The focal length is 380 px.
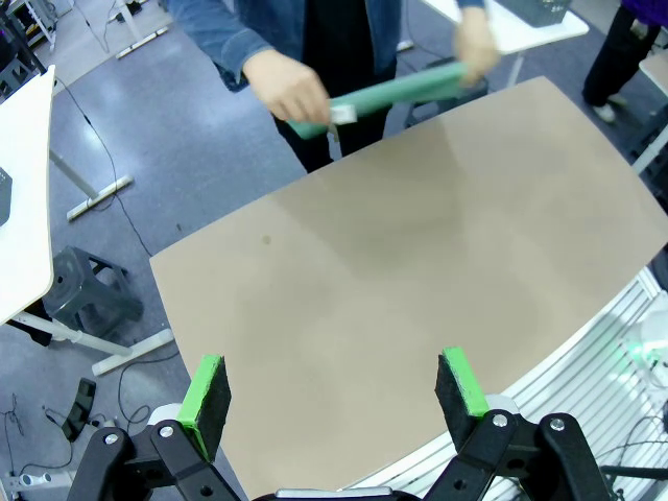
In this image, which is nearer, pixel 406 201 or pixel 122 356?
pixel 406 201

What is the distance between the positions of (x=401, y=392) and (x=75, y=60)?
3913 mm

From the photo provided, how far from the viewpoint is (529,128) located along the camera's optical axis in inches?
33.51

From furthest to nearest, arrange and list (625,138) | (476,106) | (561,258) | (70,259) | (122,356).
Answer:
(625,138) → (122,356) → (70,259) → (476,106) → (561,258)

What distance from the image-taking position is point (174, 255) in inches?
30.89

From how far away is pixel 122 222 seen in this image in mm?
1898

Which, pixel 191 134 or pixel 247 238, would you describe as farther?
pixel 191 134

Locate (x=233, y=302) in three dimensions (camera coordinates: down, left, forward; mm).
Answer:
(90, 199, 734)

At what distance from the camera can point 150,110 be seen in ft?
7.333

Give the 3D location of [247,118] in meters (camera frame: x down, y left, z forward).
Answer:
(-0.819, 0.504, 2.096)

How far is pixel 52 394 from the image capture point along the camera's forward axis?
5.059ft

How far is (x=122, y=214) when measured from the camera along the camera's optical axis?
6.299 ft

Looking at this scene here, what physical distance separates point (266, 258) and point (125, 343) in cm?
130.3

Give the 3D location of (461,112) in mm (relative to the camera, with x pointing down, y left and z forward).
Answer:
(-370, -328, 882)

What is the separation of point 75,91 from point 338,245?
10.147ft

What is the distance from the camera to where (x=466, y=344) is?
668 millimetres

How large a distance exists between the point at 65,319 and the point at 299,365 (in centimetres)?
129.1

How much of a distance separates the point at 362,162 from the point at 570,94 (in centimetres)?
212.8

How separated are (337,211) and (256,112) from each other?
5.240 feet

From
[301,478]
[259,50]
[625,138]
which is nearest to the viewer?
[259,50]

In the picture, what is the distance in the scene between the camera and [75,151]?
217.5cm

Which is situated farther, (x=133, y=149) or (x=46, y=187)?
(x=133, y=149)

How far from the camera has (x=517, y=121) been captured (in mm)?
863
